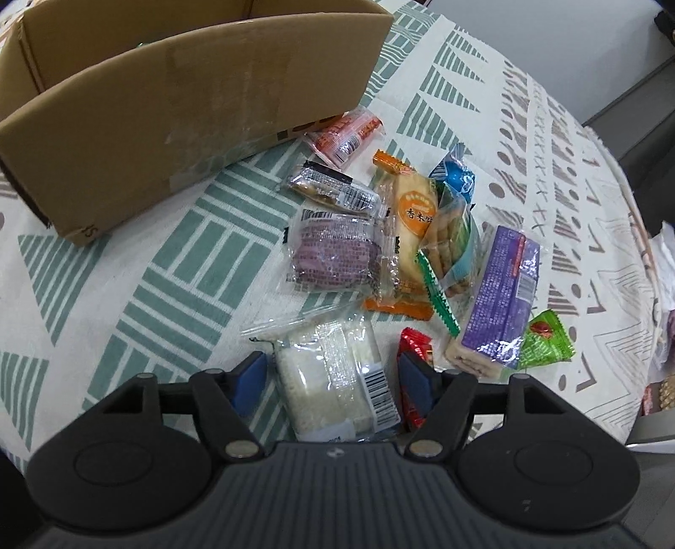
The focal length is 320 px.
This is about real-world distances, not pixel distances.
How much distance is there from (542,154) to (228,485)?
15.98 inches

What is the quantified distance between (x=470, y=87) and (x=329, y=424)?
362 mm

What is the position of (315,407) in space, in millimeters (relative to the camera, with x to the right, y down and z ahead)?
(-8, 55, 128)

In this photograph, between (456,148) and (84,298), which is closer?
(84,298)

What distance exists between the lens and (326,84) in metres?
0.144

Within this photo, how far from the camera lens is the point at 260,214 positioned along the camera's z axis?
169 millimetres

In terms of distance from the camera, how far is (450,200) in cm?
17.2

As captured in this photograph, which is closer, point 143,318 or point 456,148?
point 143,318

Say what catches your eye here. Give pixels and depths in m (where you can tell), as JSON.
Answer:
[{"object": "purple bun pack", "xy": [333, 254], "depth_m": 0.156}, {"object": "orange rice cracker", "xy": [411, 236], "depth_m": 0.170}, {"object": "open cardboard box", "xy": [168, 106], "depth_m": 0.095}, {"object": "red-orange sausage wrapper", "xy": [346, 134], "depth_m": 0.185}, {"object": "clear-wrapped white rice cake pack", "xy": [333, 380]}]

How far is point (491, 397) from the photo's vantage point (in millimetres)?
87

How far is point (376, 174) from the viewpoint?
0.202 meters

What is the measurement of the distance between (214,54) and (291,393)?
0.141 metres

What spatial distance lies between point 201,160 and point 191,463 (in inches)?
5.46

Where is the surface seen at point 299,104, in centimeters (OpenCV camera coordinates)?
(-1.8, -9.4, 14.8)

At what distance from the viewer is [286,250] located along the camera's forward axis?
0.548 ft

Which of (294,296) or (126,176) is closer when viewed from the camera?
(126,176)

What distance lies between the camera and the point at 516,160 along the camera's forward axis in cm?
26.5

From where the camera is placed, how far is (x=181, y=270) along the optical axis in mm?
148
